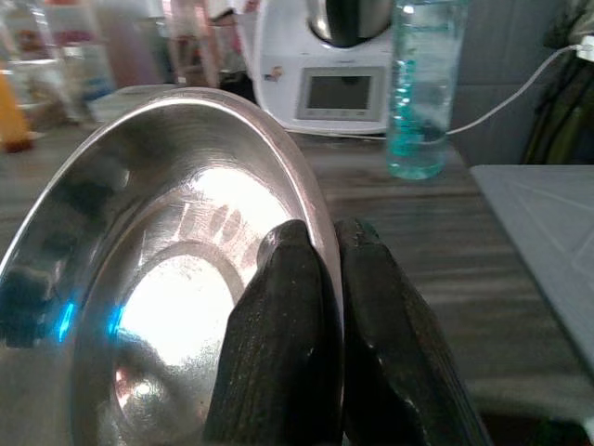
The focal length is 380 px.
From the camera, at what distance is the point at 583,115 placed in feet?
1.96

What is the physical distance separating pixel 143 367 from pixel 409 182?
1.114 ft

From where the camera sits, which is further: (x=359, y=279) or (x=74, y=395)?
(x=74, y=395)

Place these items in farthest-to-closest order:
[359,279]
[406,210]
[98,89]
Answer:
1. [98,89]
2. [406,210]
3. [359,279]

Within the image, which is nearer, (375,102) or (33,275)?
(33,275)

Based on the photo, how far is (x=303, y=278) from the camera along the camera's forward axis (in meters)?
0.07

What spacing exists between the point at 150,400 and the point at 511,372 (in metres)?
0.19

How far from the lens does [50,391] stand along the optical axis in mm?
154

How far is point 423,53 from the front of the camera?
351mm

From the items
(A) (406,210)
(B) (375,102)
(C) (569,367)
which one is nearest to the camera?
(C) (569,367)

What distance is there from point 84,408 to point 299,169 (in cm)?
14.0

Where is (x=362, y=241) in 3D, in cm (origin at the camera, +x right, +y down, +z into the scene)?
(1.4, 0.5, 8.0)

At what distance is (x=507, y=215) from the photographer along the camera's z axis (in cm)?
35.3

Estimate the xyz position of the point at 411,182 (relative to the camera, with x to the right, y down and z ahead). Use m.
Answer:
(0.128, -0.038, 0.416)

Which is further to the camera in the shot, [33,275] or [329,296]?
[33,275]

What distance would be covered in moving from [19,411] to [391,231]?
0.28m

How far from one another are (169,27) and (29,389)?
63.3cm

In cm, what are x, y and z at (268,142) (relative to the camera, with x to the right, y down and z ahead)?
(-0.8, -2.0, 10.3)

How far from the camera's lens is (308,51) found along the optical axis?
22.18 inches

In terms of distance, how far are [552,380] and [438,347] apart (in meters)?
0.20

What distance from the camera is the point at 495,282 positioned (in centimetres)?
27.1

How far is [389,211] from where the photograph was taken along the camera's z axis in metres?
0.36

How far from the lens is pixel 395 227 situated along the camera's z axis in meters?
0.34
